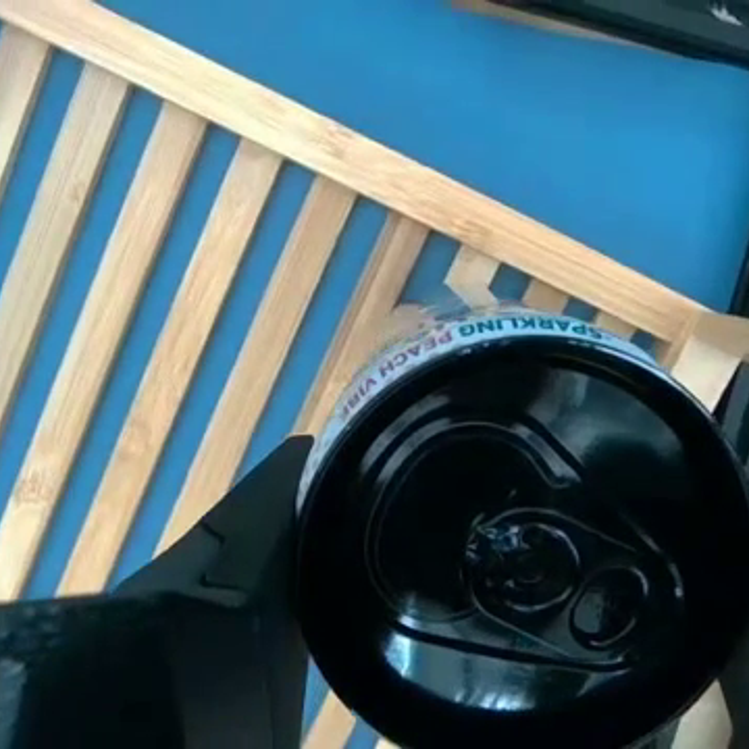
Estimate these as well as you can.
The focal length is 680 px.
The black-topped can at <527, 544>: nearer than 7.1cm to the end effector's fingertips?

Yes

